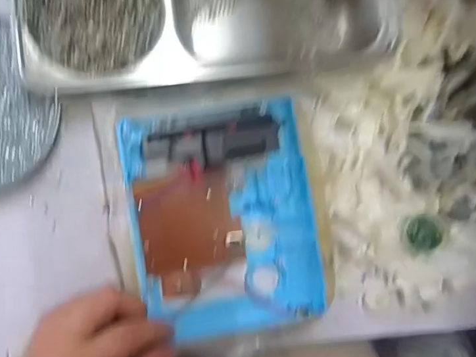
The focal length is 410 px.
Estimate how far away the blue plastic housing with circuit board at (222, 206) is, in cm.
29.9
